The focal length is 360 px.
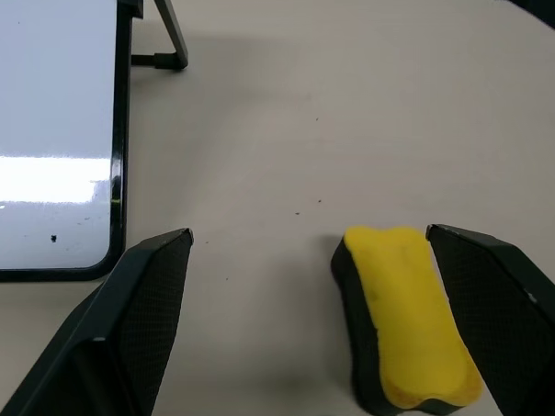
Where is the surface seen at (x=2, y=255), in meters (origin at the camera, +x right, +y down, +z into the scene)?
(-0.101, 0.018, 0.129)

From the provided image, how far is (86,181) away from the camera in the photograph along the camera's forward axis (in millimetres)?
138

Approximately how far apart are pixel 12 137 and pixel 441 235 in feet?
0.508

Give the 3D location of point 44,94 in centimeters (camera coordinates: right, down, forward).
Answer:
(-9.2, -4.5, 14.1)

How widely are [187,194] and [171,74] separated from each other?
100mm

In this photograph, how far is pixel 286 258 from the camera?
0.543 feet

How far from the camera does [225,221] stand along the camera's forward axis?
0.555 ft

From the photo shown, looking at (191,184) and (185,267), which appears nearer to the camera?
(185,267)

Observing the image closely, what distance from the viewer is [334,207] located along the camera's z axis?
0.185 metres

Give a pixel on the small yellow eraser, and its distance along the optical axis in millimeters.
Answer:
(408, 315), 127 millimeters

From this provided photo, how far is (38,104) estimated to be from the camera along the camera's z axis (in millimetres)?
140

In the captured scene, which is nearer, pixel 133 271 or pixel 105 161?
pixel 133 271

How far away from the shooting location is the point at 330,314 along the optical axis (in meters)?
0.153

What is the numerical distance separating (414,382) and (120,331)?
9.4 cm

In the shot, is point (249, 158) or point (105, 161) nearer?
point (105, 161)

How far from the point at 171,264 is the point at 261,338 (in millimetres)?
72

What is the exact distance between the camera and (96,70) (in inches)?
5.71

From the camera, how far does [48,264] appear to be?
132mm
